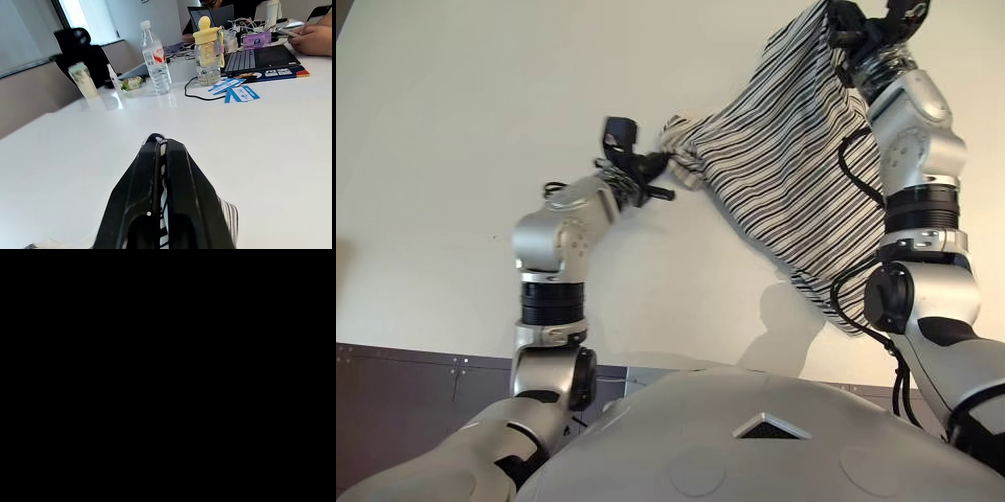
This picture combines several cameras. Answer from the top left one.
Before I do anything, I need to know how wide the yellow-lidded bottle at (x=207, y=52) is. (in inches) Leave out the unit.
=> 3.2
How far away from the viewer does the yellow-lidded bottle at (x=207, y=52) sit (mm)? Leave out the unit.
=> 513
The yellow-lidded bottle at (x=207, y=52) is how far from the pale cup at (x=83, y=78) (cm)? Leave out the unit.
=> 61.3
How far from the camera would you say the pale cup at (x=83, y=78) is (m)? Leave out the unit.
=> 0.789
